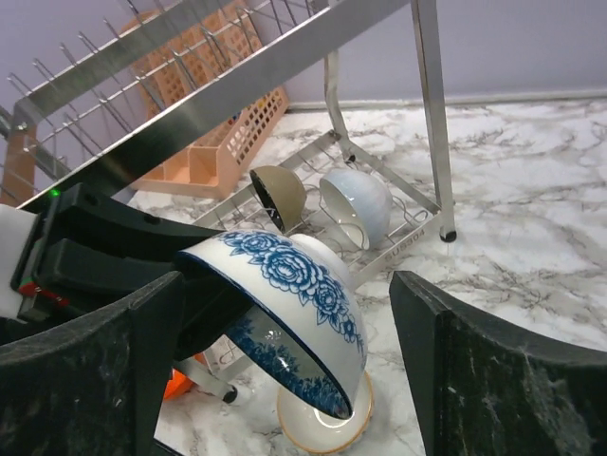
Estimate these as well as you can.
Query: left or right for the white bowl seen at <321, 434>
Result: right
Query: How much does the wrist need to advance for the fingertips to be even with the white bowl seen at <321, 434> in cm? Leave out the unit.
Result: 1.0
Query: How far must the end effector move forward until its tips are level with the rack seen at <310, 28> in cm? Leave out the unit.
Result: 20.8
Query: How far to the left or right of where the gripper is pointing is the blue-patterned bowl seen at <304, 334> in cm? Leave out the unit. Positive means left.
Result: -0.6
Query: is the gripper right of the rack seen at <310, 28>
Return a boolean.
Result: false
